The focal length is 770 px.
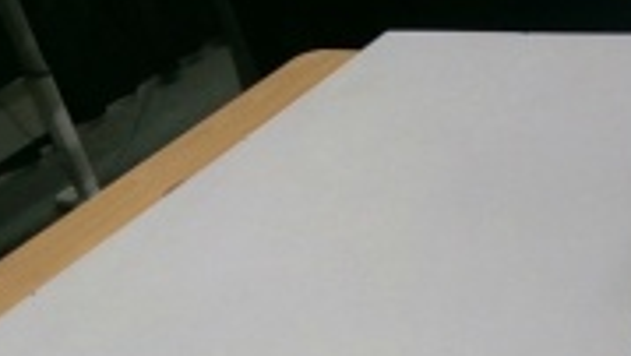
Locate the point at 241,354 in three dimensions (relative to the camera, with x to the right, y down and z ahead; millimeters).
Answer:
(-36, 85, 362)

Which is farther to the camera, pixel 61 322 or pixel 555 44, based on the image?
pixel 555 44

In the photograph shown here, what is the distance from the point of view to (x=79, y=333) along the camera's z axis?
0.404 m

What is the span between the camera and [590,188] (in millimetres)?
426

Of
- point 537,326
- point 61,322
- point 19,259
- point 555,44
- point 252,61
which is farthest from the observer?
point 252,61

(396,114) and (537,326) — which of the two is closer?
(537,326)

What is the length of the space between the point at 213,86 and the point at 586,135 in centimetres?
210.1

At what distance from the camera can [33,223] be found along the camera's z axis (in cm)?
198.1

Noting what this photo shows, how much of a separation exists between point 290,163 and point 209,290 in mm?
139

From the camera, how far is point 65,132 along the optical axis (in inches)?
72.41

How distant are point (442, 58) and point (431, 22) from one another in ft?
2.143

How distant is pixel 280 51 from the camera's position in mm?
1574

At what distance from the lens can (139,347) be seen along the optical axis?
0.383 metres

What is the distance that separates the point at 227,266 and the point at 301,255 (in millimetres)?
43

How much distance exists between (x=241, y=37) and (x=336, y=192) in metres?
1.199

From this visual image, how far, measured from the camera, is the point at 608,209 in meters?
0.406

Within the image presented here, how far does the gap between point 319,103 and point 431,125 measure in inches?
4.30

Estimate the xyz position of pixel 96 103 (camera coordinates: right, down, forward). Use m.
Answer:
(-0.706, -0.238, 2.436)

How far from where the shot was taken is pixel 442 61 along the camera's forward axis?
2.048 ft

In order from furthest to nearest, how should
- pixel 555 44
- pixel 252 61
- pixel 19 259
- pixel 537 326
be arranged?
pixel 252 61
pixel 555 44
pixel 19 259
pixel 537 326

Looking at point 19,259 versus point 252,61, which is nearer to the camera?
point 19,259

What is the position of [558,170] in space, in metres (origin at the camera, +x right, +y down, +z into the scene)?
(0.135, -0.003, 0.448)

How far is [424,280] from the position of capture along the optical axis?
1.265 feet
